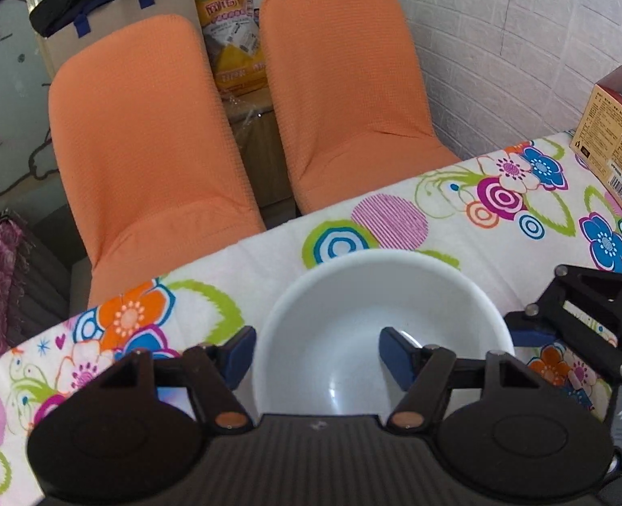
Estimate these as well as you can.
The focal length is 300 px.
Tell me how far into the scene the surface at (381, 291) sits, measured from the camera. Somewhere near 15 centimetres.
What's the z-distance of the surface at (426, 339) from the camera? Estimated at 15 centimetres.
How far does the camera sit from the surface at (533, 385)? About 6 centimetres from the camera.
